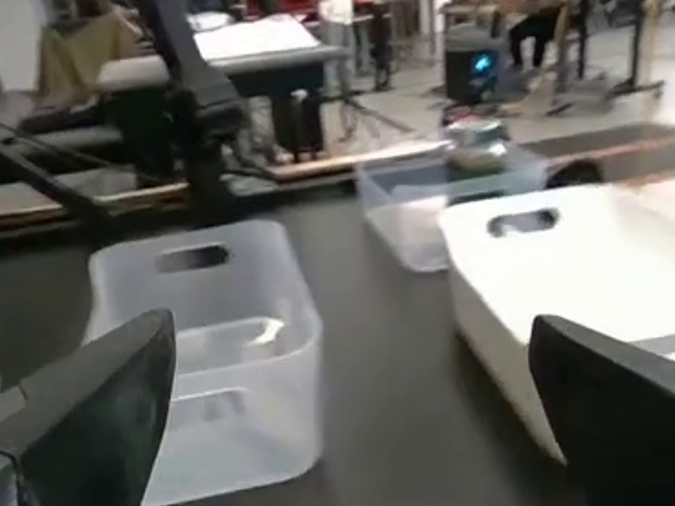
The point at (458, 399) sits 14.9 inches from the camera.
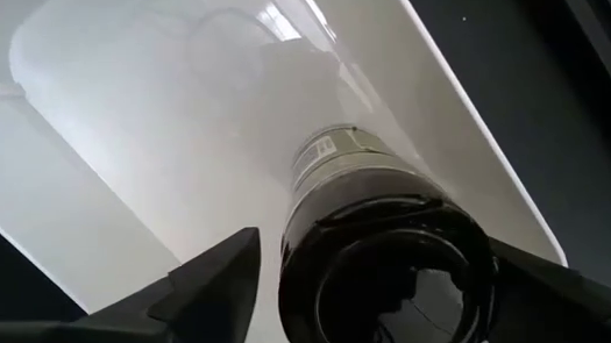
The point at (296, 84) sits 6.0 inches from the camera.
